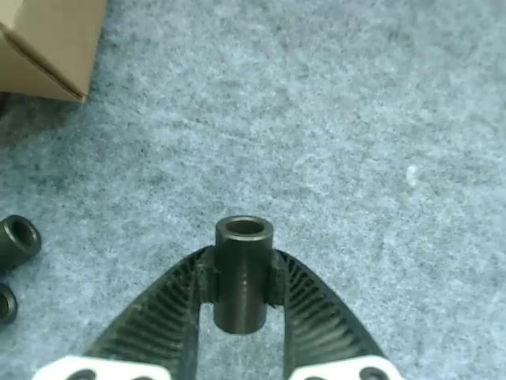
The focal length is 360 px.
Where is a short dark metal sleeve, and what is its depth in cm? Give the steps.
Location: (243, 248)
Opposite edges: (240, 333), (244, 216)
Span in pixels = √((244 - 240)² + (333 - 216)²) = 117 px
Actual span ≈ 3.8 cm
Distance from the camera = focal length · actual span / span in pixels = 360 · 3.8 / 117 = 11.7 cm
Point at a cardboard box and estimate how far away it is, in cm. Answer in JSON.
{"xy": [48, 36], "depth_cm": 11.9}
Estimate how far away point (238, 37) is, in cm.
16.2
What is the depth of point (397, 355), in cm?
15.2
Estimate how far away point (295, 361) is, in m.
0.078
